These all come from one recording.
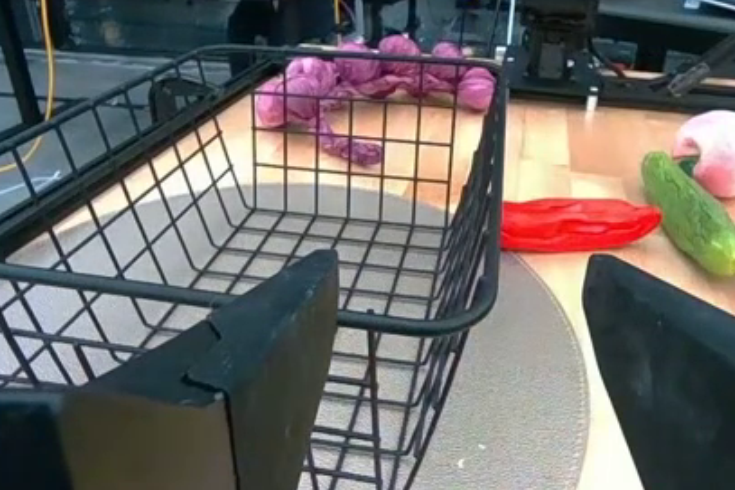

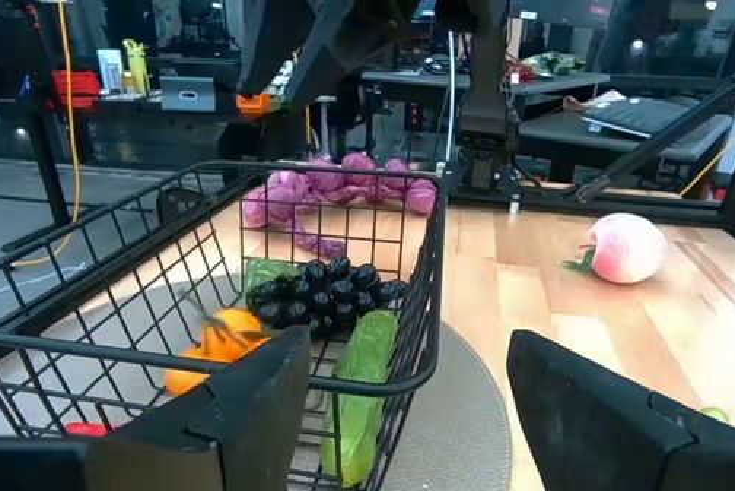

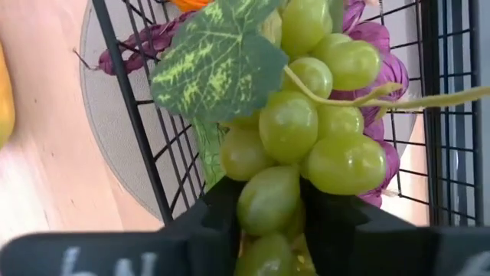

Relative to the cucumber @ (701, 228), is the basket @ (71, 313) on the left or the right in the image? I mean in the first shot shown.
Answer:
left
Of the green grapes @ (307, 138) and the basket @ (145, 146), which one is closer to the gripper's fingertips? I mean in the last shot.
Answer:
green grapes
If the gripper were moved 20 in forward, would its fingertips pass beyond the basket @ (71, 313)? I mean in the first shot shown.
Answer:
Yes.
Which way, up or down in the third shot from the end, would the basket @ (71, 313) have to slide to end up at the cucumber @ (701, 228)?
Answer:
up
